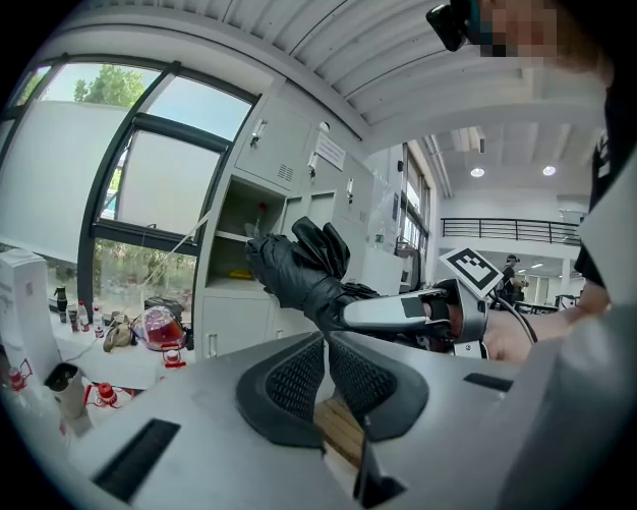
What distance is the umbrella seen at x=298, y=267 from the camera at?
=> ~19.0 centimeters
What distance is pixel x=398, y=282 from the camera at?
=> ~121.7 centimeters
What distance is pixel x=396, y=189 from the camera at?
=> ~227.8 centimeters
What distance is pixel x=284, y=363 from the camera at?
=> ~6.6 centimeters
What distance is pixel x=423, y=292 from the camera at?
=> ~12.9 centimeters
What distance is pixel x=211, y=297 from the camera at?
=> ~47.0 centimeters
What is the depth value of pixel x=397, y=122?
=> ~131.1 centimeters
